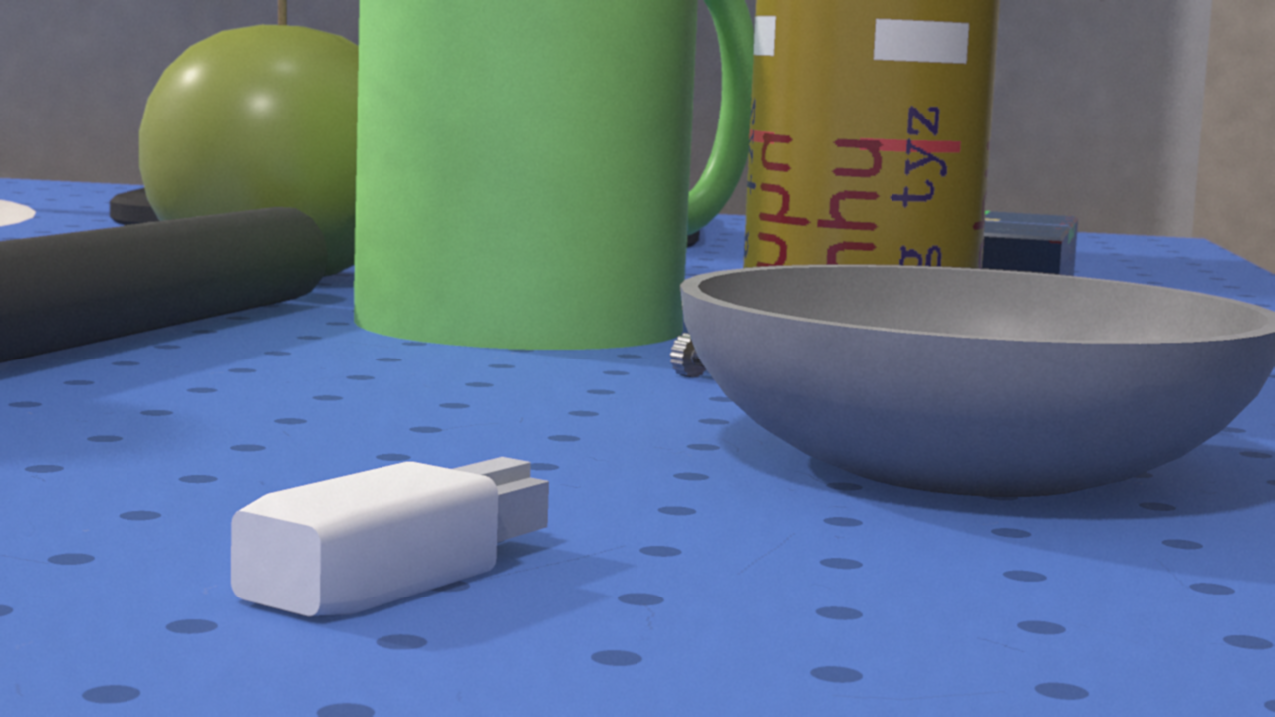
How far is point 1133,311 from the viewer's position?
1.217ft

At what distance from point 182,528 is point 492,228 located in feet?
0.611

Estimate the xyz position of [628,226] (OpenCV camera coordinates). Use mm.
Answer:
(-2, -31, 464)

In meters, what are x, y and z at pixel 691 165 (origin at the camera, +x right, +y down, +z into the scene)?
(0.027, -0.097, 0.980)

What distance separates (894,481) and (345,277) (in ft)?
0.977

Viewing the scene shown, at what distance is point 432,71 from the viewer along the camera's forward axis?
45.4cm

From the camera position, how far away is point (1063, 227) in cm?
55.3

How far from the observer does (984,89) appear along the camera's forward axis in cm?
41.9

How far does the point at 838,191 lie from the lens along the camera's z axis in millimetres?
412

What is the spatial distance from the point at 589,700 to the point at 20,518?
0.109 metres

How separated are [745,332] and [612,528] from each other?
0.042m

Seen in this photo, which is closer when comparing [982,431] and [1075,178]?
[982,431]

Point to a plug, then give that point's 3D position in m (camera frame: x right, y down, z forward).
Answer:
(381, 534), at (-0.031, 0.022, 0.240)

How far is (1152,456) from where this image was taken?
0.310m

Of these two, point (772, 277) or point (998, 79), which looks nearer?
point (772, 277)

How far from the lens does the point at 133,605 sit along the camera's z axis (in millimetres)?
240

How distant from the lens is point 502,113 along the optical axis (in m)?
0.450

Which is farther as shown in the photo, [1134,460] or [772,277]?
[772,277]
